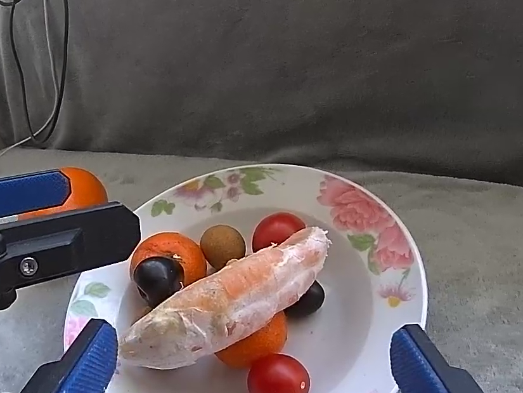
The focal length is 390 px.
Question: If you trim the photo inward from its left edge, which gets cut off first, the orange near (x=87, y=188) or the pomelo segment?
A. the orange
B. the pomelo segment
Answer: A. the orange

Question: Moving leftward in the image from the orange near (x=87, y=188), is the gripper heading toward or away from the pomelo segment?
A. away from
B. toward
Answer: A. away from

